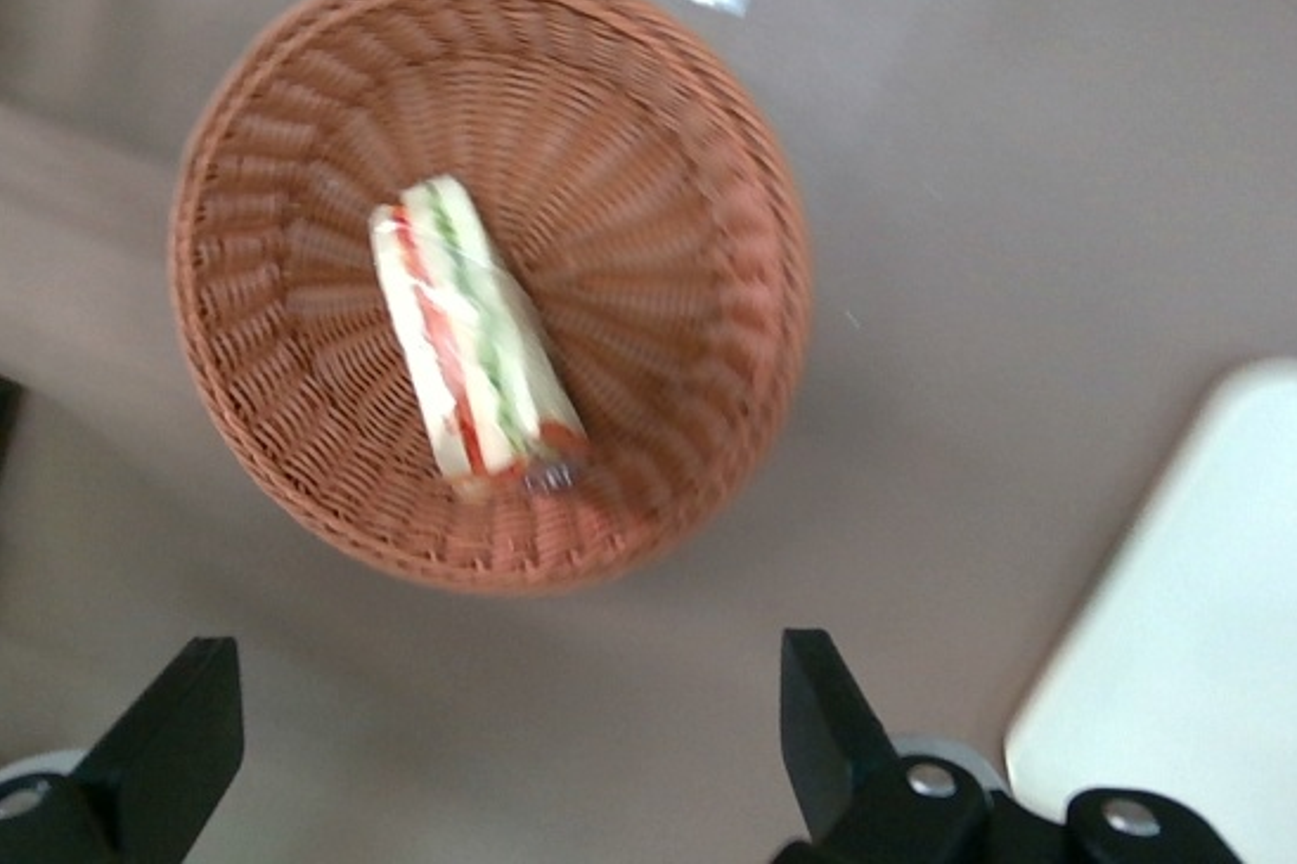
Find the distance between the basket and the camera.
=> 43.8 centimeters
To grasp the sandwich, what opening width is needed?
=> 5.9 centimeters
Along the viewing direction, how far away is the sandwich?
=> 38.0 centimeters
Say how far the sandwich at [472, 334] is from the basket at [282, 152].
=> 14.2 centimeters
